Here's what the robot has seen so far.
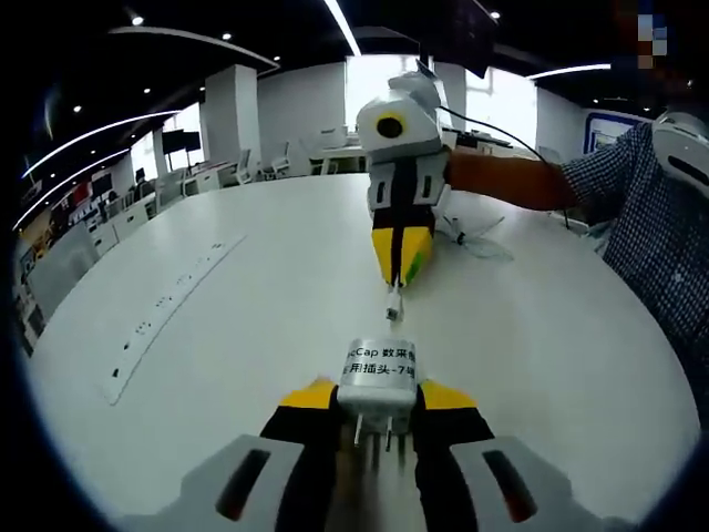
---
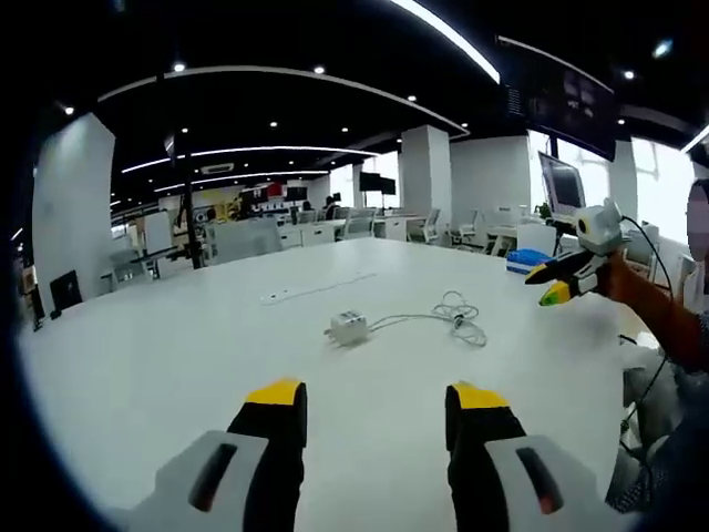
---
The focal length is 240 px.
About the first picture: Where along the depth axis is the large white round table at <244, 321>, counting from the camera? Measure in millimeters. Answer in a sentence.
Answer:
The photo places the large white round table at <244, 321> at a depth of 180 mm.
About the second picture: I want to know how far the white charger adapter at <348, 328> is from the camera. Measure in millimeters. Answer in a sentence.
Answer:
The white charger adapter at <348, 328> is at a depth of 306 mm.
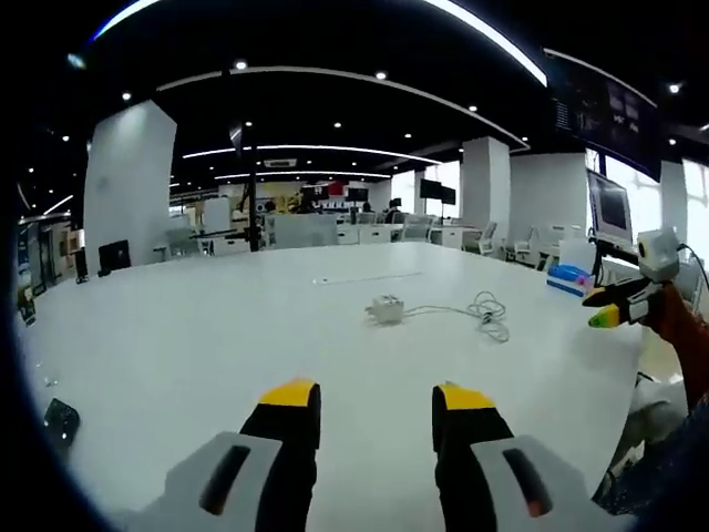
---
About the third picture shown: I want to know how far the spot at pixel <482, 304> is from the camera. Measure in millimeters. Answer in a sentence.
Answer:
The estimated depth of the spot at pixel <482, 304> from the camera is 423 mm.
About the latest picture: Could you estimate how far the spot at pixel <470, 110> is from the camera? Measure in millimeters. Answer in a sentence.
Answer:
The depth of the spot at pixel <470, 110> is 2693 mm.
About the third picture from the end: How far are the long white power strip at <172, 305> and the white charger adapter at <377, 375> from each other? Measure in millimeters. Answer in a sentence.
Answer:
Between the long white power strip at <172, 305> and the white charger adapter at <377, 375>, the distance is 247 mm.
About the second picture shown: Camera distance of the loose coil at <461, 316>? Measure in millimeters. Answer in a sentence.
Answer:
The depth of the loose coil at <461, 316> is 349 mm.
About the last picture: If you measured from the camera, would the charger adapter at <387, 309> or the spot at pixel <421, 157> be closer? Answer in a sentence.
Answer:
Between the charger adapter at <387, 309> and the spot at pixel <421, 157>, the lens is nearest to the charger adapter at <387, 309>.
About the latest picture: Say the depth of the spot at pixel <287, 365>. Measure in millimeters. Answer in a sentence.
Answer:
The distance from the camera to the spot at pixel <287, 365> is 244 mm.
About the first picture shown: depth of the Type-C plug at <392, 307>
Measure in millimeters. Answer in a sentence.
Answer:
The Type-C plug at <392, 307> has a depth from the camera of 176 mm.
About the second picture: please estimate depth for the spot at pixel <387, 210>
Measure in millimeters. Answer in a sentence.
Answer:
Relative to the camera, the spot at pixel <387, 210> sits at a depth of 5046 mm.
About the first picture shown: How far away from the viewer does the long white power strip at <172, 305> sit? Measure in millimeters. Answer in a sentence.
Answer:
The distance between the lens and the long white power strip at <172, 305> is 195 mm.
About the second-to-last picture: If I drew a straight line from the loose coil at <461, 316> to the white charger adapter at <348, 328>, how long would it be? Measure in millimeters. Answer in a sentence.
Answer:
The vector from the loose coil at <461, 316> to the white charger adapter at <348, 328> has a length of 180 mm.
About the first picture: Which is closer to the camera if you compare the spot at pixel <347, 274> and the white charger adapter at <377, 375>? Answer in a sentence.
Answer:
Between the spot at pixel <347, 274> and the white charger adapter at <377, 375>, the lens is nearest to the white charger adapter at <377, 375>.
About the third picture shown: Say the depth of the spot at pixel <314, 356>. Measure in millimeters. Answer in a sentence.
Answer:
The spot at pixel <314, 356> appears at a camera distance of 266 mm.
